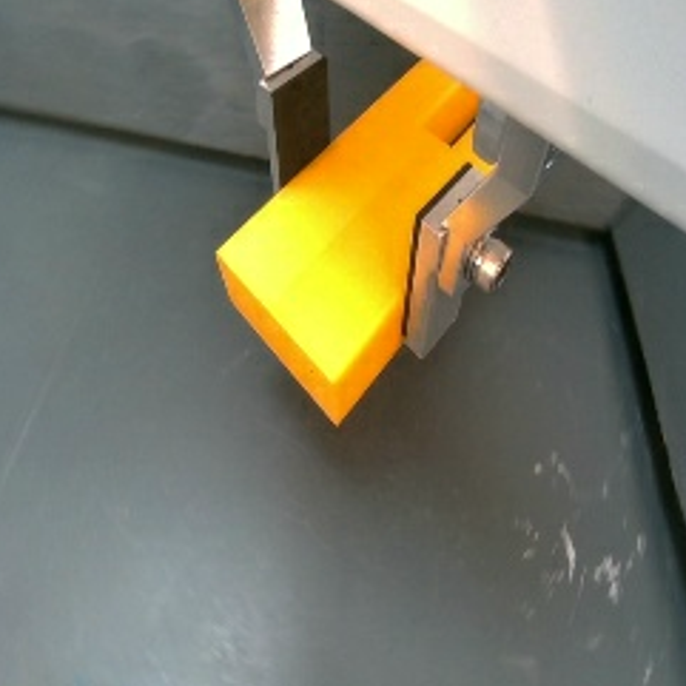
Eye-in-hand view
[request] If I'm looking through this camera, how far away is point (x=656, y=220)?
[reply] 22.0 cm
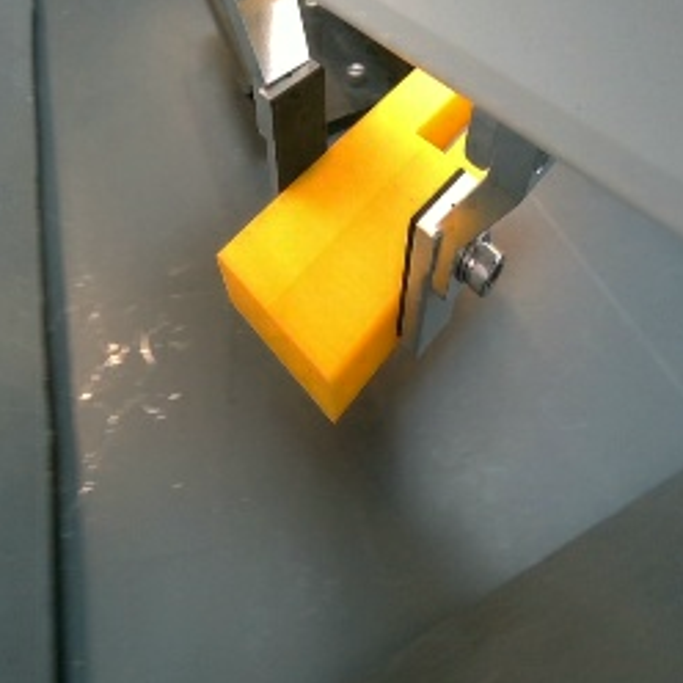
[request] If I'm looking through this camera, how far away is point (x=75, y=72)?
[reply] 30.2 cm
